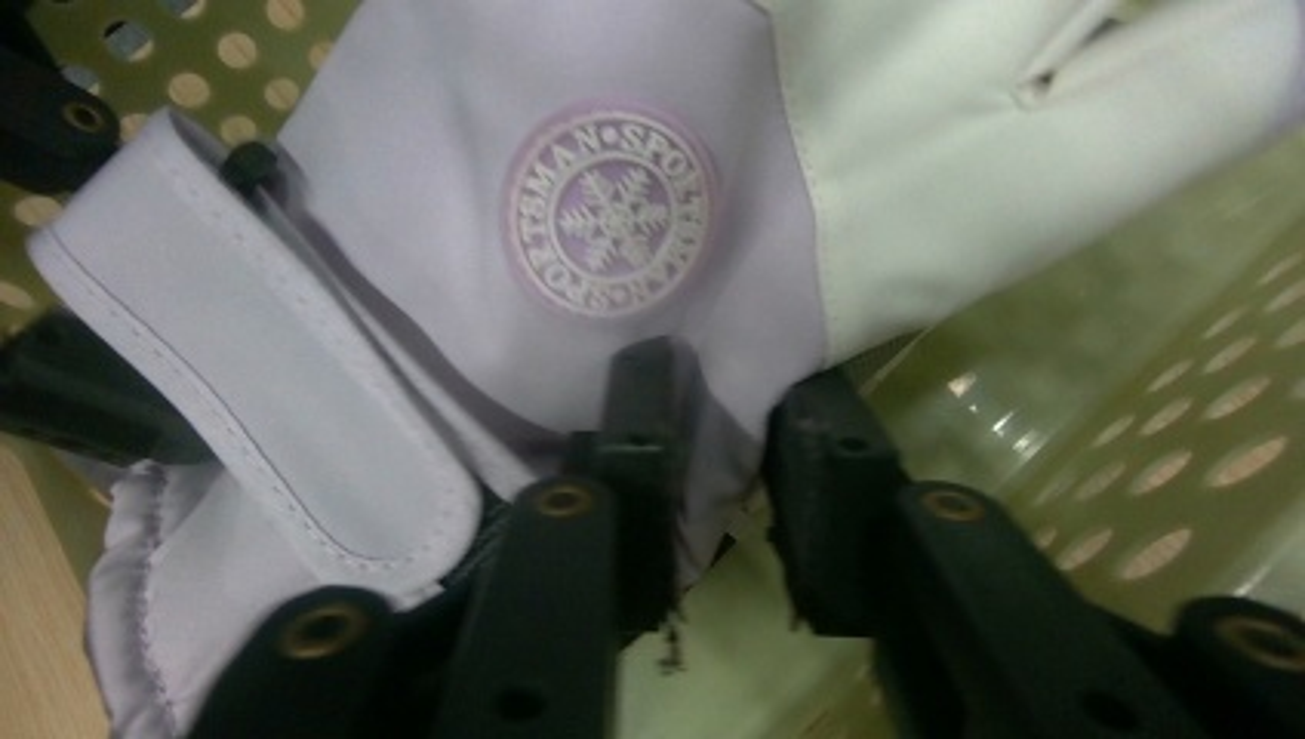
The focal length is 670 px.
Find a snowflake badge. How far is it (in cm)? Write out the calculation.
Position in the image: (610, 180)
Endpoints: (609, 109), (609, 315)
Apparent span = 315 - 109 = 206 px
Physical span: about 2.5 cm
Depth = focal length * physical span / apparent span = 670 * 2.5 / 206 = 8.1 cm
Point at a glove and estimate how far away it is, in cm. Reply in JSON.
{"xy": [749, 177], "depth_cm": 8.5}
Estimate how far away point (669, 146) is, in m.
0.083
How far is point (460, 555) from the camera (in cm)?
7.6
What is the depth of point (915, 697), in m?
0.064
